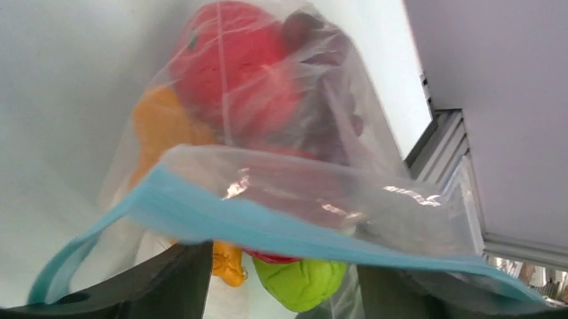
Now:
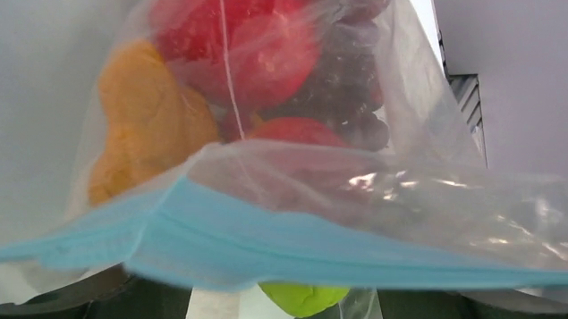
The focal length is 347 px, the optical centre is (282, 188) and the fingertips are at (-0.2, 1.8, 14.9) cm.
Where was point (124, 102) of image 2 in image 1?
[151, 130]
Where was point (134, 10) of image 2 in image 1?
[163, 68]
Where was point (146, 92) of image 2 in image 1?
[167, 123]
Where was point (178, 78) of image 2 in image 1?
[190, 112]
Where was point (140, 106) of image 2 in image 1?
[162, 133]
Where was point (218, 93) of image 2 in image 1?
[219, 123]
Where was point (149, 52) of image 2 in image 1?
[170, 94]
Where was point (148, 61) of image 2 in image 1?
[169, 101]
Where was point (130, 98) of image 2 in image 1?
[155, 127]
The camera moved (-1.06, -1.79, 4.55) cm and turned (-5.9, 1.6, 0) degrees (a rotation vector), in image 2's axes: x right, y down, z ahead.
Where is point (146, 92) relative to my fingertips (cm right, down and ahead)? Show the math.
Match in image 1: (167, 123)
Lens distortion: small
Without the rotation = (167, 123) rotated by (5.9, -1.6, 0) degrees = (153, 84)
Disparity in y = 84 - 92 = -8 px, too small to triangulate
Depth by eye ~ 14.6 cm
Right of the camera = (x - centre x) * depth / focal length = (146 - 282) * 14.6 / 347 = -5.7 cm
Down from the camera = (y - centre y) * depth / focal length = (92 - 188) * 14.6 / 347 = -4.0 cm
Offset = (right, down, depth) - fingertips = (-5.7, -4.0, 14.6) - (-0.2, 1.8, 14.9) = (-5.5, -5.8, -0.3) cm
Between the fingers? no
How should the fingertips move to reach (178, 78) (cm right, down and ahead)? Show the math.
Match in image 1: (190, 112)
Lens distortion: small
Without the rotation = (190, 112) rotated by (5.9, -1.6, 0) degrees = (177, 73)
Disparity in y = 73 - 78 = -5 px, too small to triangulate
Depth by eye ~ 16.1 cm
Right of the camera = (x - centre x) * depth / focal length = (178 - 282) * 16.1 / 347 = -4.8 cm
Down from the camera = (y - centre y) * depth / focal length = (78 - 188) * 16.1 / 347 = -5.1 cm
Offset = (right, down, depth) - fingertips = (-4.8, -5.1, 16.1) - (-0.2, 1.8, 14.9) = (-4.6, -6.9, 1.2) cm
Between the fingers? no
